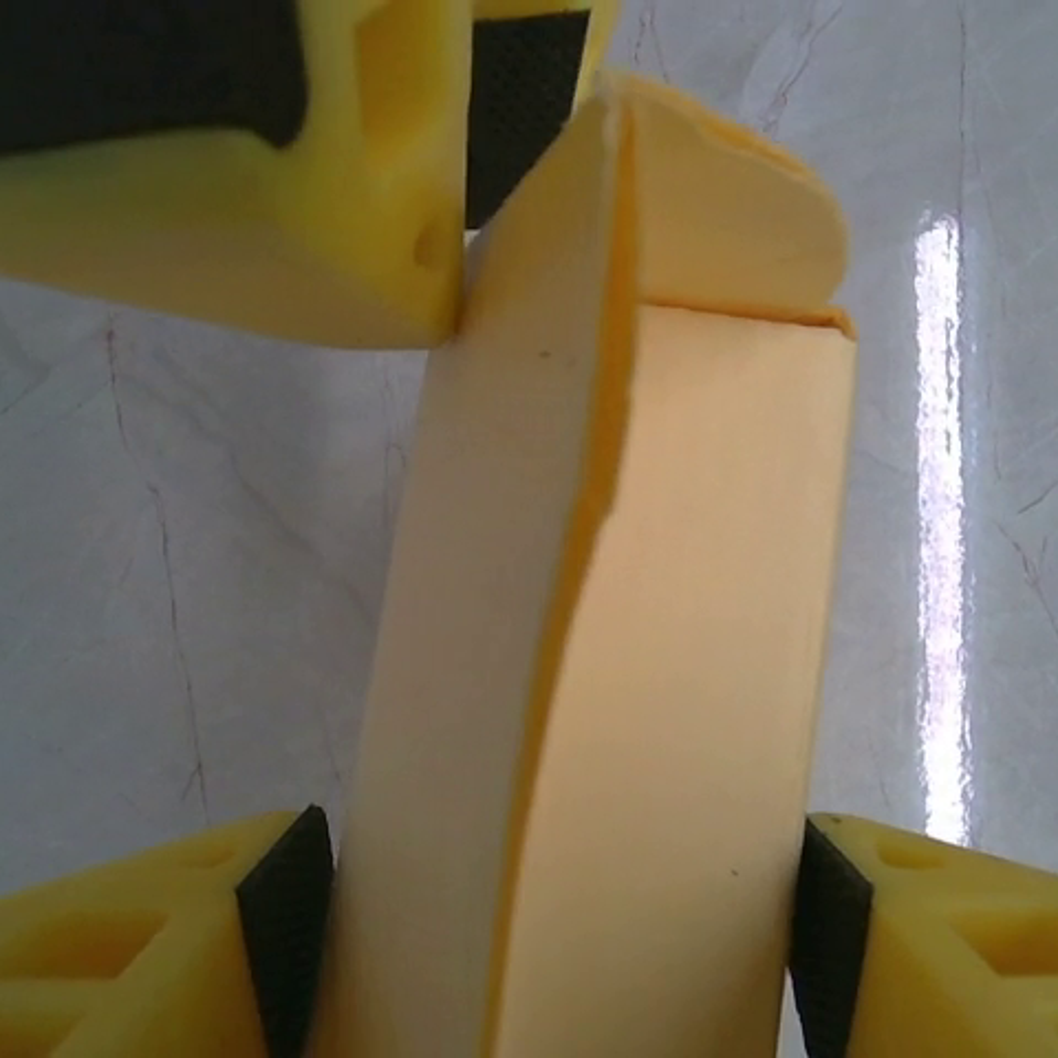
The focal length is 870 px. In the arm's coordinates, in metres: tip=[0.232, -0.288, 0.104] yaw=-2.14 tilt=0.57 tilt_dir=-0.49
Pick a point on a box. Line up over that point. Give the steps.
Box: pixel (605, 662)
Spot straight below the gripper: (554, 859)
Error right in the image ≈ 0.005 m
Error up in the image ≈ 0.022 m
Image right, in the arm's axes = (cos(yaw), sin(yaw)) = (cos(-2.14), sin(-2.14)) = (-0.539, -0.842)
Image up, in the arm's axes = (-sin(yaw), cos(yaw)) = (0.842, -0.539)
Move = error right · image right + error up · image up = 0.005 · (-0.539, -0.842) + 0.022 · (0.842, -0.539) = (0.016, -0.016) m
New position = tip + move = (0.232, -0.288) + (0.016, -0.016) = (0.248, -0.304) m
Distance to move = √(0.016² + (-0.016)²) = 0.023 m
Lined up before the move (within 0.02 m)? 0.023 ≥ 0.02, so no
